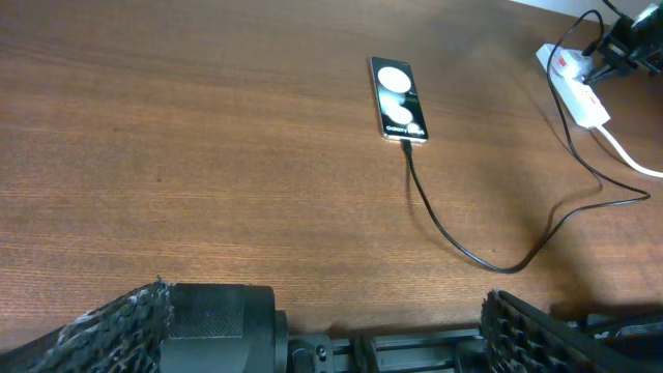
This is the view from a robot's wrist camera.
Camera-wise, the surface at (584, 245) or the surface at (430, 245), which is closer?
surface at (430, 245)
Of the two, the surface at (406, 125) and the surface at (260, 310), which one is farther back?
surface at (406, 125)
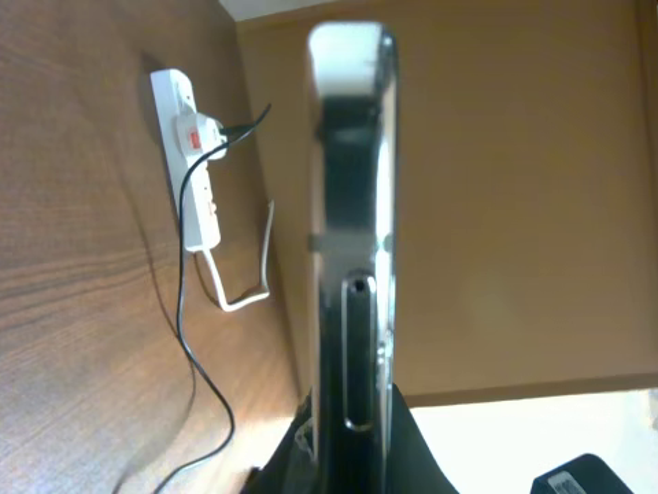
Camera-wise, the surface at (376, 430) or the surface at (532, 305), which is closer?
surface at (376, 430)
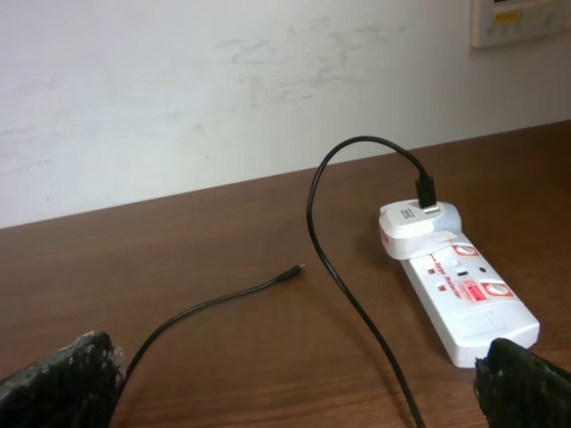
Camera-wise, the surface at (50, 159) or the surface at (508, 269), which is closer?
surface at (508, 269)
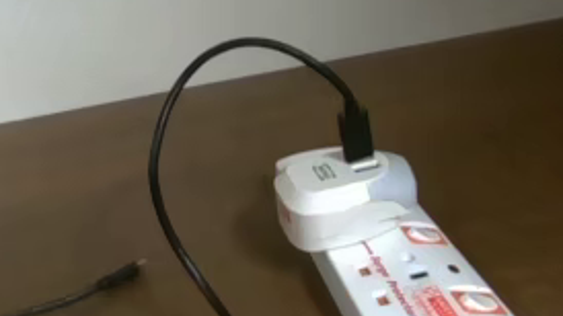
Camera-wise, the surface at (488, 187) or the surface at (148, 273), which is closer?
surface at (148, 273)
